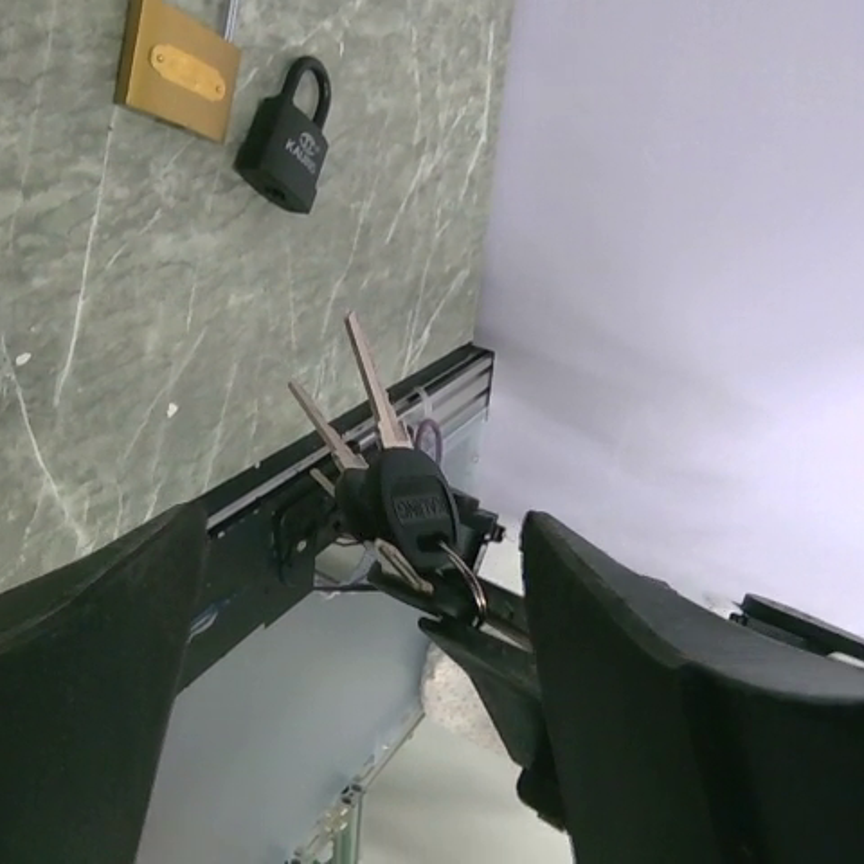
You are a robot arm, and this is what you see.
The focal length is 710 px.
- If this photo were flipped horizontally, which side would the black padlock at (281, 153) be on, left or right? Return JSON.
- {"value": "right"}
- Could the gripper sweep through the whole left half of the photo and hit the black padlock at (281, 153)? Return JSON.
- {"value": "yes"}
